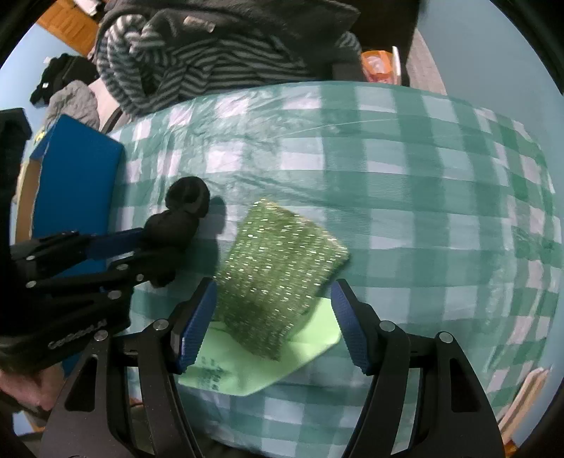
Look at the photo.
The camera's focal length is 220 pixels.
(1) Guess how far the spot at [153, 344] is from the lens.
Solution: 0.063 metres
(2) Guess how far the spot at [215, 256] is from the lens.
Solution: 0.178 metres
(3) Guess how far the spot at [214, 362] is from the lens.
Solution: 0.165 metres
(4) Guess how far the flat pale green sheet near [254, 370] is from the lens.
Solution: 0.154 metres
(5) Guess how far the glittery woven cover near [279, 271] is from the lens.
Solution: 0.147 metres
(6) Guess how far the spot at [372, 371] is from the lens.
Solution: 0.060 metres
